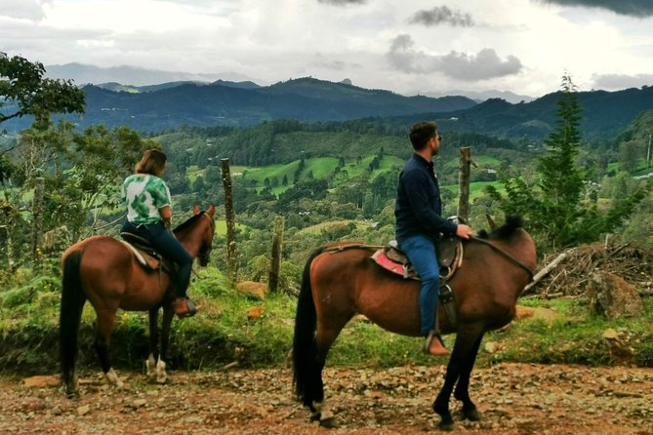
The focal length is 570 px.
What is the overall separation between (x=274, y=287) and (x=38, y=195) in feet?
19.6

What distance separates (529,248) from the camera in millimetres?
5734

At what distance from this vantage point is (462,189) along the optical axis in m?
10.8

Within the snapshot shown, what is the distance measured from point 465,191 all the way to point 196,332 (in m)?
5.72

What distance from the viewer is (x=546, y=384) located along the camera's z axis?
6.79 meters

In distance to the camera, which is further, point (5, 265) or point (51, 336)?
point (5, 265)

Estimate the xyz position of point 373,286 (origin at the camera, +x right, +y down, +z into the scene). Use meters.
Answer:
(0.47, 0.69, 5.66)

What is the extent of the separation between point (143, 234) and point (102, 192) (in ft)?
75.0

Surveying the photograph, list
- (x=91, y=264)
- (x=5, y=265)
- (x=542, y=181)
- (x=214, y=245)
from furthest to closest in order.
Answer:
(x=214, y=245) → (x=542, y=181) → (x=5, y=265) → (x=91, y=264)

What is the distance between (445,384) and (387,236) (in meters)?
53.6

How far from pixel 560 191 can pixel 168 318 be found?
15.7 metres

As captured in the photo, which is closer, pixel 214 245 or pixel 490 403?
pixel 490 403

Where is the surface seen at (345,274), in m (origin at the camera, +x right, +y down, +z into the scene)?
(0.19, 0.57, 5.70)

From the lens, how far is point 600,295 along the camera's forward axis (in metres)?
8.84

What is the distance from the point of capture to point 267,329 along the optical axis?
824cm

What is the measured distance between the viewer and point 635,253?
1198 centimetres

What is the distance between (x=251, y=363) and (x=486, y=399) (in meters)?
3.14

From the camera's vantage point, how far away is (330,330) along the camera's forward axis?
18.8 feet

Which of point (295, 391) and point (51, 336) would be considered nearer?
point (295, 391)

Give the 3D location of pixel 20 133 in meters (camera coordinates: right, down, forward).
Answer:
(-15.74, -4.34, 29.09)

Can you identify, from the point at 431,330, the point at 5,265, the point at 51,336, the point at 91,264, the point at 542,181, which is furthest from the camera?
the point at 542,181

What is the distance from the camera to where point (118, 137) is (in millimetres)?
28750

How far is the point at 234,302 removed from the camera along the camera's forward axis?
9406mm
